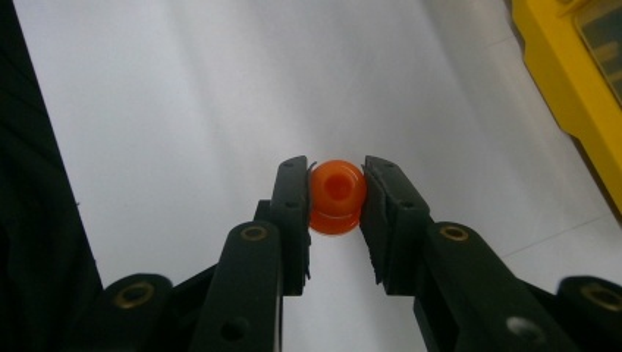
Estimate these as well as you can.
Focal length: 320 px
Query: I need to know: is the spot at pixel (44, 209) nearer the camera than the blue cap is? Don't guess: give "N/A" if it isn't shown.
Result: N/A
Query: What is the distance between the camera and the small cap? Don't guess: give "N/A" if it isn't shown.
Result: The small cap appears at a camera distance of 3.9 in.
